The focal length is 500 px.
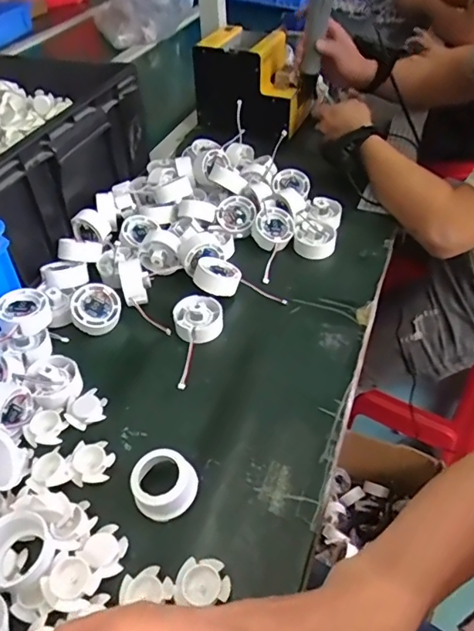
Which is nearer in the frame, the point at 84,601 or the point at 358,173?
the point at 84,601

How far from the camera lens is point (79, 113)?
2.052ft

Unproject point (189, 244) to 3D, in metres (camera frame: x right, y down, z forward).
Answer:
(-0.059, -0.088, 0.618)

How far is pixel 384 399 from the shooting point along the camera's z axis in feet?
3.744

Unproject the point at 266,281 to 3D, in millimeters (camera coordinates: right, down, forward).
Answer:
(37, -43, 618)

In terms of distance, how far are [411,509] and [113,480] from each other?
0.855ft

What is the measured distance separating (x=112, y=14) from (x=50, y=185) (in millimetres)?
974

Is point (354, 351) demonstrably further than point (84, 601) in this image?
Yes

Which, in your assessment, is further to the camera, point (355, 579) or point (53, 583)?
point (53, 583)

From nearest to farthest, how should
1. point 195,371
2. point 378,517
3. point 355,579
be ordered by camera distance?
point 355,579 → point 195,371 → point 378,517

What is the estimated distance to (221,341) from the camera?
1.820 ft

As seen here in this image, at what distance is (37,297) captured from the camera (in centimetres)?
54.6

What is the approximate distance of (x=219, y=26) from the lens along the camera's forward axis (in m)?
0.919

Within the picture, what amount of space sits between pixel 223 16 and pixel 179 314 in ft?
2.140

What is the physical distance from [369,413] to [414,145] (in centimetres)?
63.4

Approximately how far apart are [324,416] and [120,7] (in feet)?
4.228

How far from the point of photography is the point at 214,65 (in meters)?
0.829

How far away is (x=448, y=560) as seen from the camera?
0.898ft

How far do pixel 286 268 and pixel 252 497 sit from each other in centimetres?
31.4

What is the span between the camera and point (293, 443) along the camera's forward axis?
461mm

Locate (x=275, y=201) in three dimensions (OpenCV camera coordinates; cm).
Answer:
(5.2, -15.3, 66.9)

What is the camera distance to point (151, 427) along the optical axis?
18.88 inches

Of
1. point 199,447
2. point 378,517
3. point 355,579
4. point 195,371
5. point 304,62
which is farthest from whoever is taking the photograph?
point 378,517
